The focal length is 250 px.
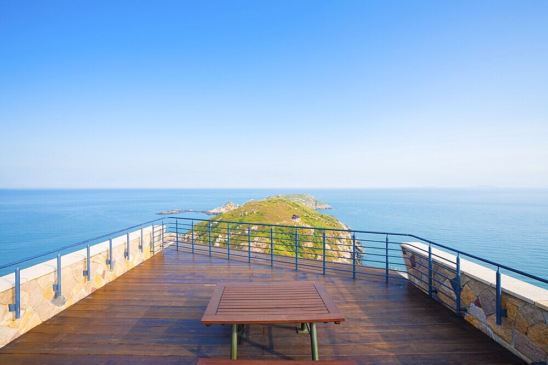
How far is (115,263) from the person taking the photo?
5.12 metres

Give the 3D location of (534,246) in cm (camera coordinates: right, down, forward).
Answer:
(3801, 935, 3644)

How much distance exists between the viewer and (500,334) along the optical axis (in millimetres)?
2785

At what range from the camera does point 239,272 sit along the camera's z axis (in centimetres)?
548

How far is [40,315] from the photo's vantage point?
3320 millimetres

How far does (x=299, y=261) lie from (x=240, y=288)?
4.26 m

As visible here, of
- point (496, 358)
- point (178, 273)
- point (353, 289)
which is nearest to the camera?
point (496, 358)

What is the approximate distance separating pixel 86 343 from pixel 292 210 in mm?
41634

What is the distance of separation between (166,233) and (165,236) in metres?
0.11

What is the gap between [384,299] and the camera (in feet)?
13.4

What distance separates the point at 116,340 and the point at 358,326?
9.60 feet

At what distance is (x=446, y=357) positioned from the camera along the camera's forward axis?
8.42 feet

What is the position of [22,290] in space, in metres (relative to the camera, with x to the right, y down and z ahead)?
(-3.12, 1.35, 3.10)

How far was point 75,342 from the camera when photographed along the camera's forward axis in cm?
286

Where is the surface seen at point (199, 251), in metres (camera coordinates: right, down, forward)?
(-2.17, 2.04, 7.32)

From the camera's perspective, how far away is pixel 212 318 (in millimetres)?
2295

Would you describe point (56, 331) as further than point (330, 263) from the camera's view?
No

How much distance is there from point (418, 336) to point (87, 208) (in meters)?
91.3

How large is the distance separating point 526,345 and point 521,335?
0.09 meters

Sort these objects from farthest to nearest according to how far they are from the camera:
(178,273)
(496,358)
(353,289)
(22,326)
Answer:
(178,273)
(353,289)
(22,326)
(496,358)

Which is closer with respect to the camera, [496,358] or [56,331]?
[496,358]

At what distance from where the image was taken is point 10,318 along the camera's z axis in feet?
9.50

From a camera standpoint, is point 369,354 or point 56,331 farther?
point 56,331
